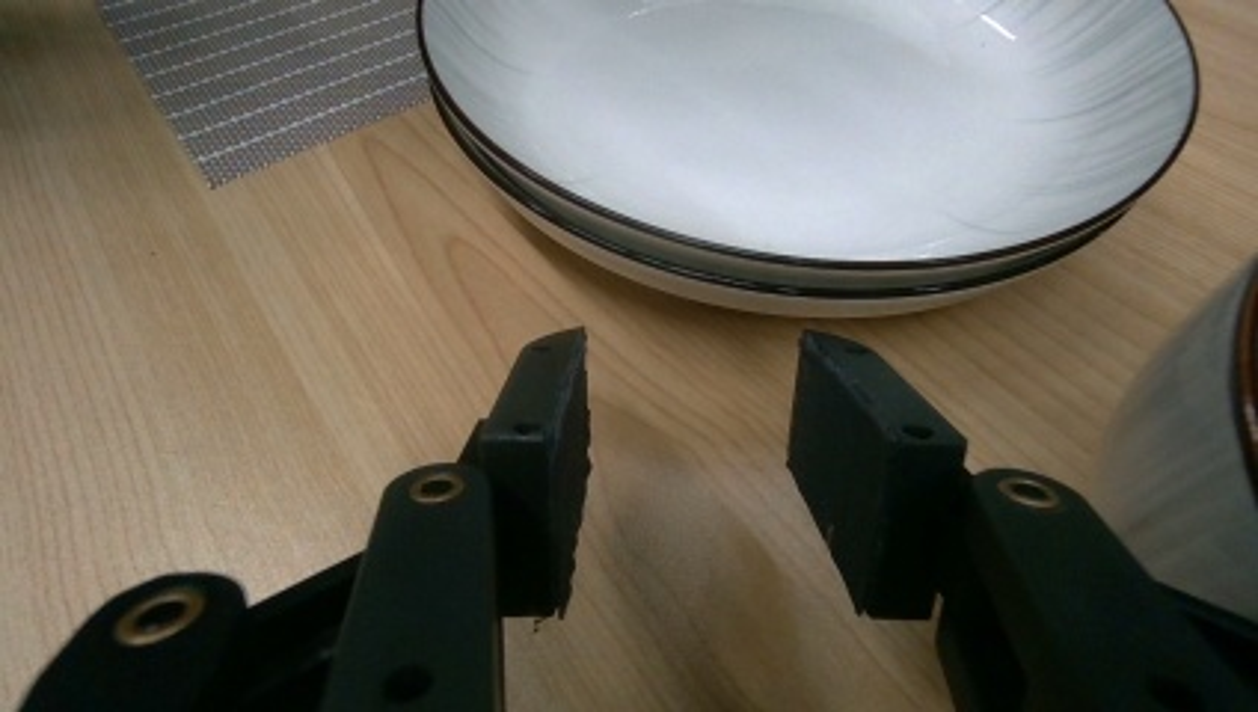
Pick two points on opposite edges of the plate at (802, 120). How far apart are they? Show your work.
Physical size ≈ 14.0 cm
Opposite edges: (476, 134), (1185, 134)
Apparent size = 1185 - 476 = 709 px
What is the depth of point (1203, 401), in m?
0.070
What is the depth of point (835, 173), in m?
0.167
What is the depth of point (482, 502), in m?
0.064
